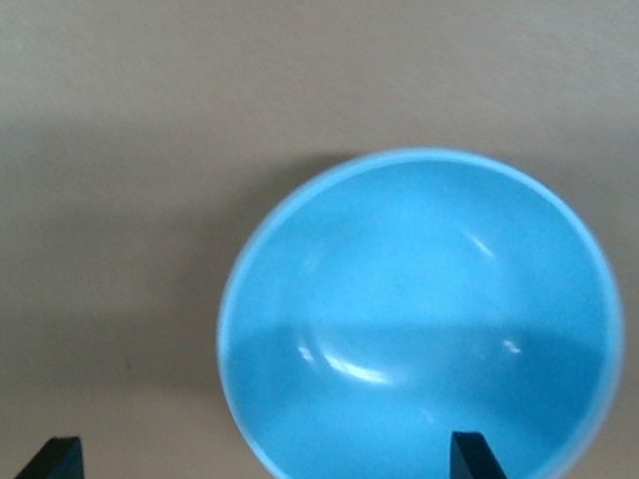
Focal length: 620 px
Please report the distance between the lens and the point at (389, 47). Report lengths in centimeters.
I'd say 24.0cm.
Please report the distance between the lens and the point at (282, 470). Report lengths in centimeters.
I'd say 22.2cm.
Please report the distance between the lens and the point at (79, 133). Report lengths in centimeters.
I'd say 24.4cm.
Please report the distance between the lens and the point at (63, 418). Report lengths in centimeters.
I'd say 27.1cm.
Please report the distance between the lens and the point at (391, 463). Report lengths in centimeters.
I'd say 24.6cm.
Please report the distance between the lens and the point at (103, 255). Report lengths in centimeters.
I'd say 25.6cm.
